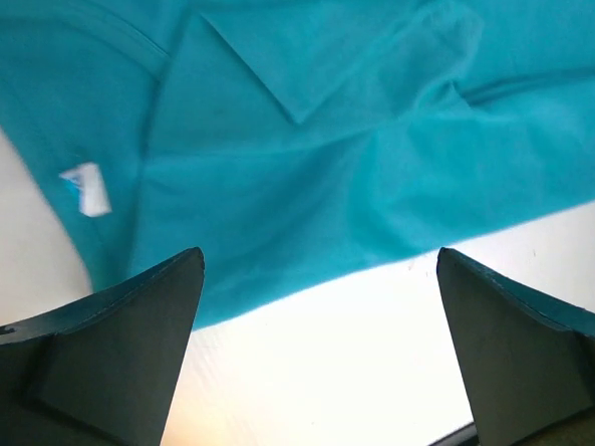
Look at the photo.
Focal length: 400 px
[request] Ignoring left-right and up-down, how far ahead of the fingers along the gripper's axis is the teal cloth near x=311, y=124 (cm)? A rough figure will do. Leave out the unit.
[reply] 9
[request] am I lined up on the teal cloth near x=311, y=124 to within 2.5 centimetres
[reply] yes
